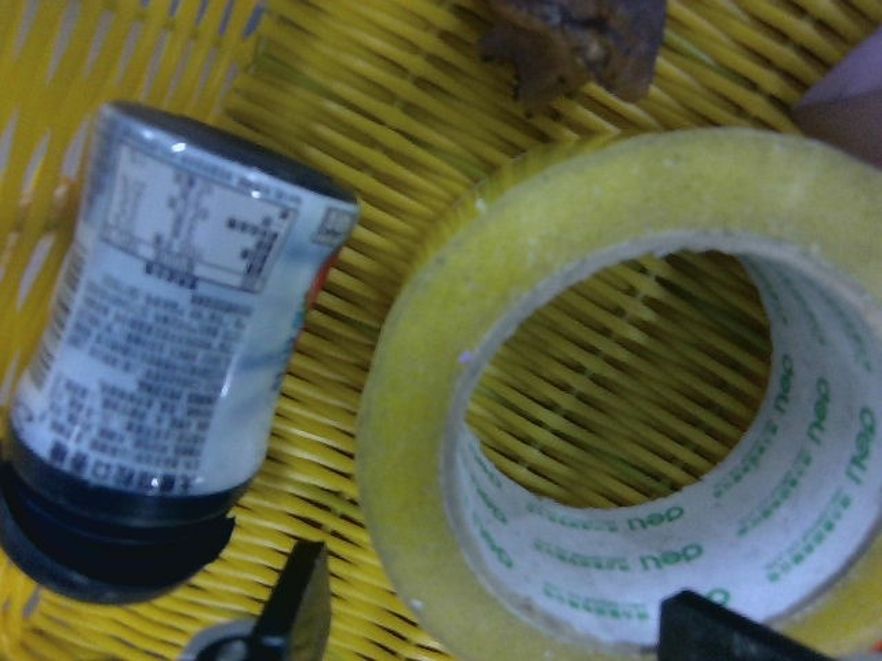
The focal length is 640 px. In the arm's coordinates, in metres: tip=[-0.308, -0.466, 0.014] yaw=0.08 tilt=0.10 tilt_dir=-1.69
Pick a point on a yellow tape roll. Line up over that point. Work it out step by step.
Yellow tape roll: at (510, 572)
Going straight down, the gripper lands at: (490, 561)
Gap right in the picture ≈ 0.003 m
Gap up in the picture ≈ 0.011 m
Picture right, in the arm's axes = (cos(yaw), sin(yaw)) = (cos(0.08), sin(0.08)) = (0.997, 0.080)
Picture up, in the arm's axes = (-sin(yaw), cos(yaw)) = (-0.080, 0.997)
Move = gap right * picture right + gap up * picture up = 0.003 * (0.997, 0.080) + 0.011 * (-0.080, 0.997) = (0.002, 0.011) m
Target = tip + move = (-0.308, -0.466) + (0.002, 0.011) = (-0.306, -0.455) m
Distance to move = sqrt(0.002^2 + 0.011^2) = 0.011 m
Lined up before the move (within 0.02 m)? 0.011 < 0.02, so yes
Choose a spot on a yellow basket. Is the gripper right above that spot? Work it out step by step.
Yellow basket: at (375, 90)
Going straight down, the gripper lands at: (490, 561)
Gap right in the picture ≈ -0.025 m
Gap up in the picture ≈ 0.114 m
Picture right, in the arm's axes = (cos(yaw), sin(yaw)) = (cos(0.08), sin(0.08)) = (0.997, 0.080)
Picture up, in the arm's axes = (-sin(yaw), cos(yaw)) = (-0.080, 0.997)
Move = gap right * picture right + gap up * picture up = -0.025 * (0.997, 0.080) + 0.114 * (-0.080, 0.997) = (-0.034, 0.112) m
Target = tip + move = (-0.308, -0.466) + (-0.034, 0.112) = (-0.342, -0.354) m
Distance to move = sqrt((-0.034)^2 + 0.112^2) = 0.117 m
Lined up (within 0.02 m)? 0.117 >= 0.02, so no
